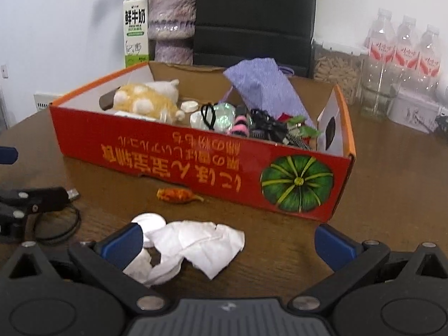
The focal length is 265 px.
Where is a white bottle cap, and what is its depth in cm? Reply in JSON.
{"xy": [149, 223], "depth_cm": 20.2}
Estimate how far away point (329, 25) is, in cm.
52.9
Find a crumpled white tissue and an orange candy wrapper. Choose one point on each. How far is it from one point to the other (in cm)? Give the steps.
Crumpled white tissue: pixel (193, 244), depth ≈ 17.4 cm
Orange candy wrapper: pixel (177, 195), depth ≈ 23.1 cm
Gap across the image ≈ 3.4 cm
Depth gap = 23.1 - 17.4 = 5.7 cm
Total distance = sqrt(gap across the image^2 + depth gap^2) = sqrt(3.4^2 + 5.7^2) = 6.6 cm
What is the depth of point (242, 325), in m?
0.048
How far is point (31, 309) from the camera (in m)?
0.041
